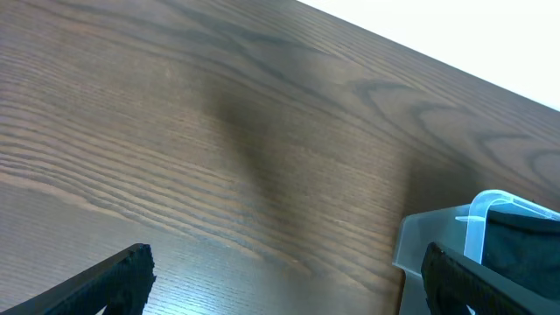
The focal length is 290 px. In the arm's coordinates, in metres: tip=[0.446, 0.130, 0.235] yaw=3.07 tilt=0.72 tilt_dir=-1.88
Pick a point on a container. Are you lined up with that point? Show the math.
Container: pixel (451, 226)
Spot straight below the gripper: (235, 236)
Gap right in the image: about 0.194 m
Gap up in the image: about 0.014 m
Image right, in the arm's axes = (cos(yaw), sin(yaw)) = (cos(3.07), sin(3.07)) = (-0.997, 0.072)
Image up, in the arm's axes = (-sin(yaw), cos(yaw)) = (-0.072, -0.997)
Move = gap right * image right + gap up * image up = 0.194 * (-0.997, 0.072) + 0.014 * (-0.072, -0.997) = (-0.194, 0.000) m
New position = tip + move = (0.446, 0.130) + (-0.194, 0.000) = (0.252, 0.130) m
Distance to move = sqrt((-0.194)^2 + 0.000^2) = 0.194 m
Lined up (within 0.02 m)? 0.194 >= 0.02, so no
